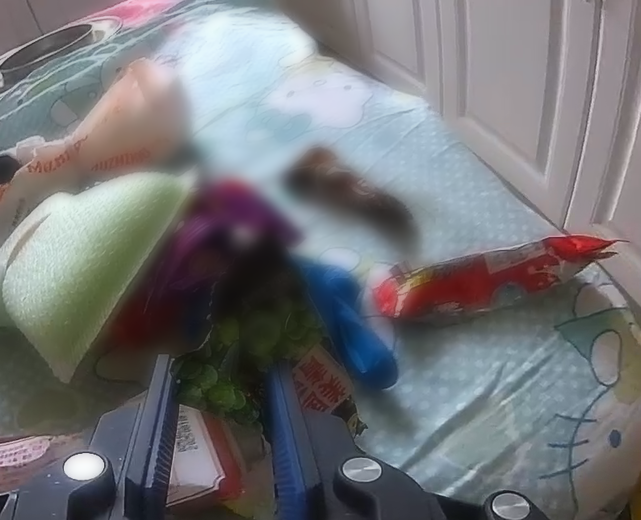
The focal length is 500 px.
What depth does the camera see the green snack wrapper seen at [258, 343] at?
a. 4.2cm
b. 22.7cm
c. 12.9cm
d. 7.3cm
c. 12.9cm
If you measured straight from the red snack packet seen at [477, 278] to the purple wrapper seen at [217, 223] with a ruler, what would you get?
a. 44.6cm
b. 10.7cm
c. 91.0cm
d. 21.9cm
b. 10.7cm
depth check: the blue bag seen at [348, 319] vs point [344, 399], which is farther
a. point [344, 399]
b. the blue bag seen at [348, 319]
b. the blue bag seen at [348, 319]
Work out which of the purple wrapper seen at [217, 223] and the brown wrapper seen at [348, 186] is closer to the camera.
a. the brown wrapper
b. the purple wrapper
b. the purple wrapper
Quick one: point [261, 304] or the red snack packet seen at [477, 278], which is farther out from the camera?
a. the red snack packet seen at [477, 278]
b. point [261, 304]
a. the red snack packet seen at [477, 278]
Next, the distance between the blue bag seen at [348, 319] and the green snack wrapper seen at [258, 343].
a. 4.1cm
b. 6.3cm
b. 6.3cm
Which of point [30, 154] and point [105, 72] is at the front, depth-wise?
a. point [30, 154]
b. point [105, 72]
a. point [30, 154]
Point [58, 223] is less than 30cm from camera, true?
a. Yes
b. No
a. Yes
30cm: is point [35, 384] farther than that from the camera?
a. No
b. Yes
a. No
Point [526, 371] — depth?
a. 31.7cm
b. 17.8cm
b. 17.8cm
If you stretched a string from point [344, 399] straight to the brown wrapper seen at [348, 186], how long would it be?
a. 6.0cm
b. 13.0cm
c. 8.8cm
b. 13.0cm
